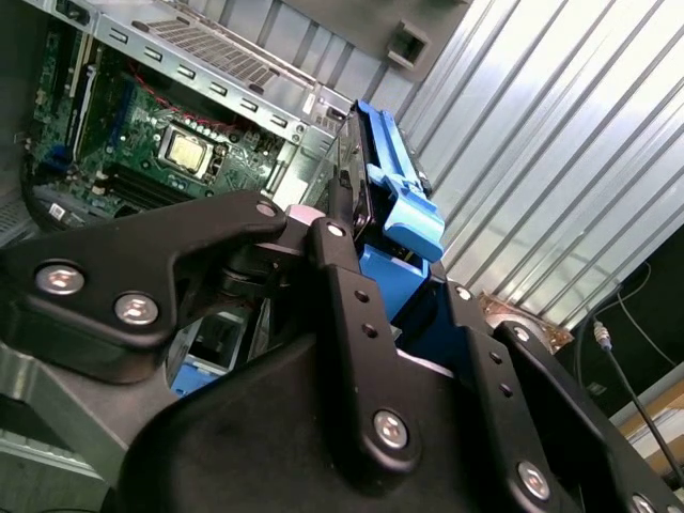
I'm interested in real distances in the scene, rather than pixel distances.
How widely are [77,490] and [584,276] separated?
2.67 m

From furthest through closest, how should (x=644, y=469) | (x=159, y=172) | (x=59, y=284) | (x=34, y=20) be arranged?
(x=159, y=172), (x=34, y=20), (x=644, y=469), (x=59, y=284)

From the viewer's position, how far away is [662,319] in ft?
4.77

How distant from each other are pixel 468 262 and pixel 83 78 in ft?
1.50

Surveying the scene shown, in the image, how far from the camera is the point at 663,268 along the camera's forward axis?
1497 mm

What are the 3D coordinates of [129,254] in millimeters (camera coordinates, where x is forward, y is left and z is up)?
(76, 38, 0)

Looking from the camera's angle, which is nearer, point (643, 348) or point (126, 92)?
point (126, 92)

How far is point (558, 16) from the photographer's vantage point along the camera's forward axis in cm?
40.5

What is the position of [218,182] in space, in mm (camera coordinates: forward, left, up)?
(473, 137, 81)

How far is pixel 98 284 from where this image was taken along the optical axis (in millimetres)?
68

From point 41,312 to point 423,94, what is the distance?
440 millimetres

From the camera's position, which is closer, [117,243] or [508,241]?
[117,243]

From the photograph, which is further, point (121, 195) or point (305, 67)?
point (121, 195)

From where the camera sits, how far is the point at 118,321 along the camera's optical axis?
0.06 metres

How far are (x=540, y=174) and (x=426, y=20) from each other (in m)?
0.21

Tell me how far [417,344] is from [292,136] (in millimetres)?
207

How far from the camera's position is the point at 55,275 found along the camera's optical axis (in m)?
0.07

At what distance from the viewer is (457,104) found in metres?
0.45

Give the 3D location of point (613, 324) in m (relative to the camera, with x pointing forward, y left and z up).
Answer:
(1.499, -0.977, -0.252)

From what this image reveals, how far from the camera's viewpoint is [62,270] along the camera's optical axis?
0.07m

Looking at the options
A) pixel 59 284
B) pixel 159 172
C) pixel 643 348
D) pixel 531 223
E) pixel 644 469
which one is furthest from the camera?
pixel 643 348

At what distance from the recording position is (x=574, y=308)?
0.58 metres
